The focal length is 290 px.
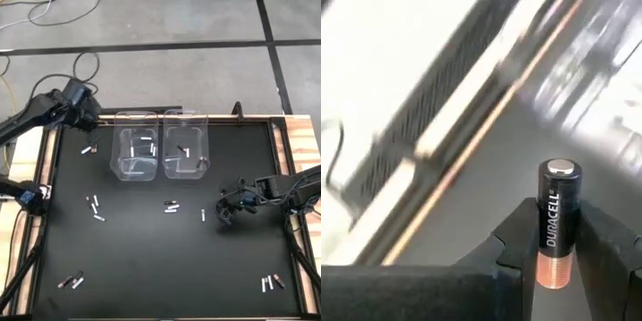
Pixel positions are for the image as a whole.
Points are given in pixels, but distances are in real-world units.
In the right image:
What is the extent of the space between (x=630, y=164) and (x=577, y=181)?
0.627ft

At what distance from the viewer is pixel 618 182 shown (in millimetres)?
245

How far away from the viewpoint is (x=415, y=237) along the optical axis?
0.967 ft

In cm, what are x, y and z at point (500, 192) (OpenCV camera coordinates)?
(1.9, 3.0, 27.6)

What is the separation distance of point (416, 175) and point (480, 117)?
8.1 centimetres

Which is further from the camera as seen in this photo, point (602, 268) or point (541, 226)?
point (541, 226)

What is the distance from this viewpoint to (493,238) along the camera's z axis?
72 mm

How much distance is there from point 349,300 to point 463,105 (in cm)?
25.3

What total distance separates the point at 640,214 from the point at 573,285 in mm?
88

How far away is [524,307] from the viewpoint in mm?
60

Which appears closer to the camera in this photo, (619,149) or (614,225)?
(614,225)

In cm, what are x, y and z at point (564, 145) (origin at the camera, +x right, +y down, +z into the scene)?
(7.8, -1.4, 26.4)

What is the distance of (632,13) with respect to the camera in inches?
10.13

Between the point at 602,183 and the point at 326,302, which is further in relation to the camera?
the point at 602,183

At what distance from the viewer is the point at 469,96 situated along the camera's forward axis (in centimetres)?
28.2

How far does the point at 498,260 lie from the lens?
6.1 cm

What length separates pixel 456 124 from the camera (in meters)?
0.281
